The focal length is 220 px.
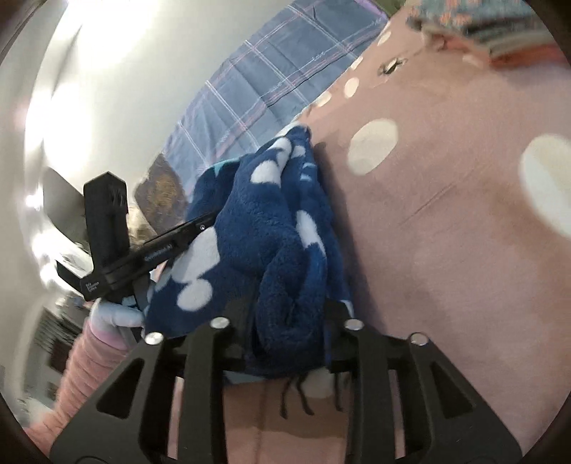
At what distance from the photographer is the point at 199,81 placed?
39.12 inches

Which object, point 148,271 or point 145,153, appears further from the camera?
point 145,153

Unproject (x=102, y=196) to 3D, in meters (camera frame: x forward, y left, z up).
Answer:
(0.137, 0.156, 0.025)

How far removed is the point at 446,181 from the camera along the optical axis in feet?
0.388

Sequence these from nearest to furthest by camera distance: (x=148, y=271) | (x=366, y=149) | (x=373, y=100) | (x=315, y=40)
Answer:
(x=148, y=271) → (x=366, y=149) → (x=373, y=100) → (x=315, y=40)

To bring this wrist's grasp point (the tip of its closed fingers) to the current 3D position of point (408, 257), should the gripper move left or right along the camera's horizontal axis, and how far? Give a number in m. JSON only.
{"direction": "right", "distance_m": 0.078}

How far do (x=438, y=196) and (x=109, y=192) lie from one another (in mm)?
254

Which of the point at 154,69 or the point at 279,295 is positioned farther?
the point at 154,69

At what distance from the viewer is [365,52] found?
0.539 m

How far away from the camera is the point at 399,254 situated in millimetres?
130

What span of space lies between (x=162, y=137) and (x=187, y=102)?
0.985ft

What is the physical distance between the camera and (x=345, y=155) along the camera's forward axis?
23.7cm

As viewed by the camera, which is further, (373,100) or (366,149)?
(373,100)

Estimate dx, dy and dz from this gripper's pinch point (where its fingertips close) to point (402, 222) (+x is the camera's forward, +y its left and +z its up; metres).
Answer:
(0.009, -0.081, 0.039)

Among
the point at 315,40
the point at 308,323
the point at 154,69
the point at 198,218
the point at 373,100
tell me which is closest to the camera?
the point at 308,323

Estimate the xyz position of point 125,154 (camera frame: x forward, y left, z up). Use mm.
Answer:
(1241, 1188, 534)

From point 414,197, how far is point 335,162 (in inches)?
4.91

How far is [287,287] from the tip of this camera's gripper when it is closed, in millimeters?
31

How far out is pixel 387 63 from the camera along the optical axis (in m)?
0.388

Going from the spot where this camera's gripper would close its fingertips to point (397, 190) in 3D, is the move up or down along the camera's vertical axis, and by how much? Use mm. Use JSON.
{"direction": "up", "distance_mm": 64}

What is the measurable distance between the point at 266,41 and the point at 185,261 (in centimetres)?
112.9

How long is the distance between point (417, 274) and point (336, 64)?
0.968 meters

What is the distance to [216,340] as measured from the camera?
0.069 m

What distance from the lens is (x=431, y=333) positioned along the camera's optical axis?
8.9 cm

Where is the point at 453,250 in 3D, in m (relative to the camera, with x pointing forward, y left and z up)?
(0.099, -0.098, -0.014)

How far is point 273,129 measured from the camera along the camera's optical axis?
0.902 meters

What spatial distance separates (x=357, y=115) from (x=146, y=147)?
1489mm
